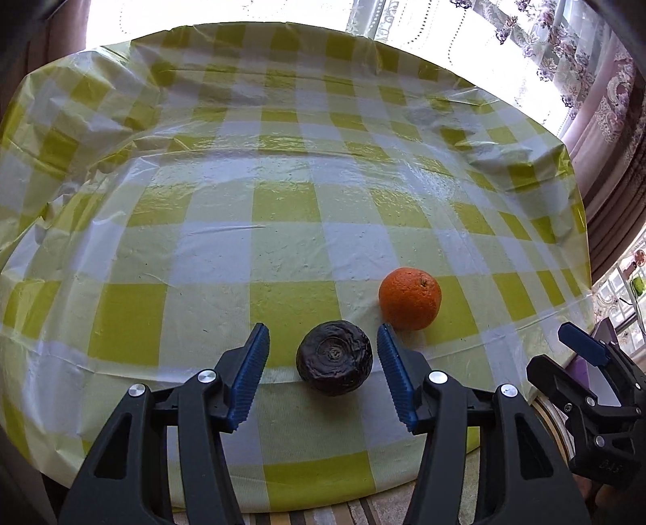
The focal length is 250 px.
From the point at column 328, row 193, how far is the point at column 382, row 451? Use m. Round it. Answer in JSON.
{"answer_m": 0.21}
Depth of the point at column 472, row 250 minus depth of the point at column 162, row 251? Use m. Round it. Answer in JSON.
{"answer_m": 0.07}
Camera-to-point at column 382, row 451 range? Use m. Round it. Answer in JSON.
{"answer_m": 0.11}
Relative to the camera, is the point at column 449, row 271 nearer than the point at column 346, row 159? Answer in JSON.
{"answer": true}
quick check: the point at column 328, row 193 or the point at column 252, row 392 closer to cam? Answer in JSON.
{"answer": "point at column 252, row 392"}
